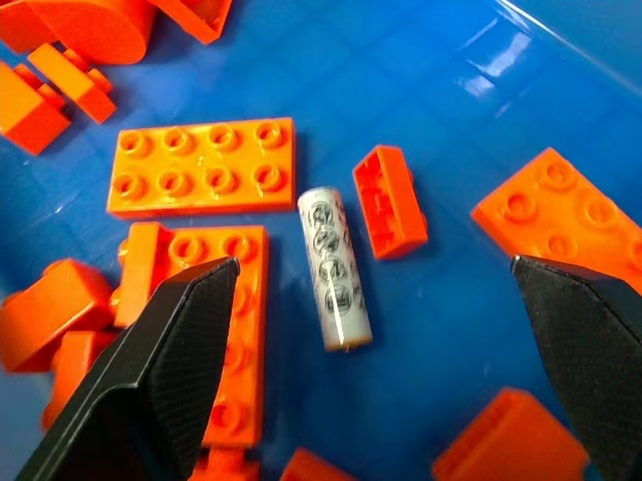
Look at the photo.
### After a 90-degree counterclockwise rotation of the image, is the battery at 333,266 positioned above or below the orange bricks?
above

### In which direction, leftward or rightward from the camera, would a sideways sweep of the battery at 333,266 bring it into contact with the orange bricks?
leftward

